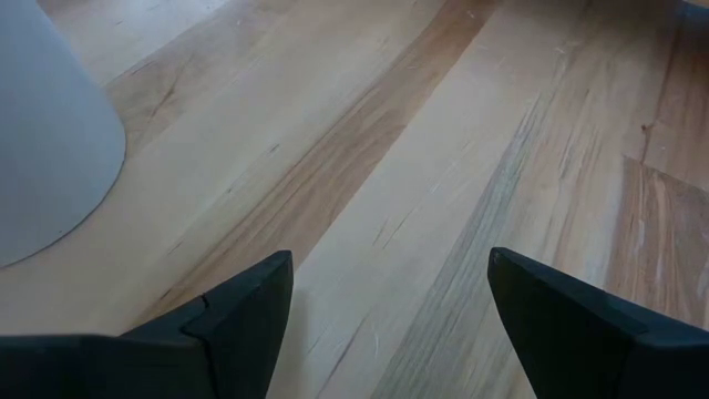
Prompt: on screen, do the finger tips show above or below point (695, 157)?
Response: below

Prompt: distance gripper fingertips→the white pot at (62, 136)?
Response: 0.112 m

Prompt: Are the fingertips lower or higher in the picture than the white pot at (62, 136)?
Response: lower

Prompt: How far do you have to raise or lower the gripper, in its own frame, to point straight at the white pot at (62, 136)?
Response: 0.036 m up

